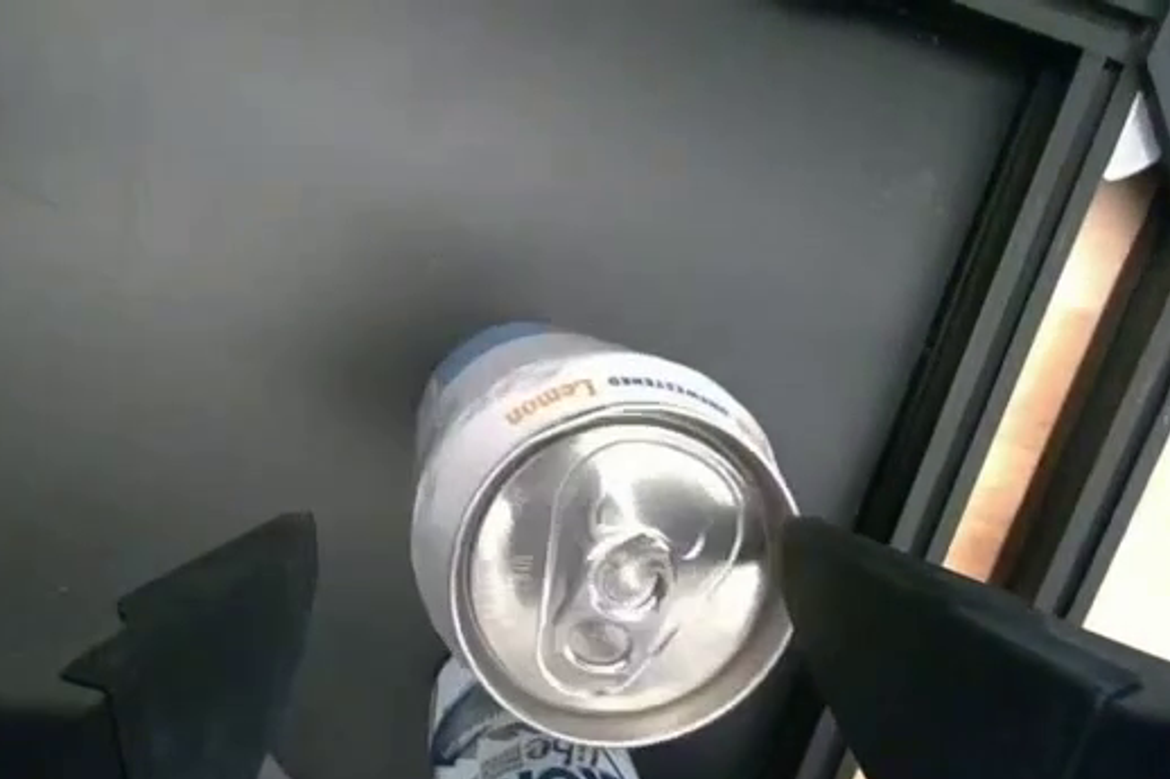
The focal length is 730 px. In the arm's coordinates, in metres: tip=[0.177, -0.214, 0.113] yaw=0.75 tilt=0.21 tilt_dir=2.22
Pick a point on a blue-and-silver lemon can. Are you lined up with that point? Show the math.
Blue-and-silver lemon can: at (604, 554)
Going straight down, the gripper lands at: (551, 527)
Error right in the image ≈ 0.008 m
Error up in the image ≈ -0.003 m
Image right, in the arm's axes = (cos(yaw), sin(yaw)) = (cos(0.75), sin(0.75)) = (0.732, 0.682)
Image up, in the arm's axes = (-sin(yaw), cos(yaw)) = (-0.682, 0.732)
Move = error right × image right + error up × image up = 0.008 × (0.732, 0.682) + (-0.003) × (-0.682, 0.732) = (0.008, 0.003) m
Goal = tip + move = (0.177, -0.214) + (0.008, 0.003) = (0.185, -0.211) m
Length of the move = √(0.008² + 0.003²) = 0.009 m
Lined up (within 0.02 m)? 0.009 < 0.02, so yes
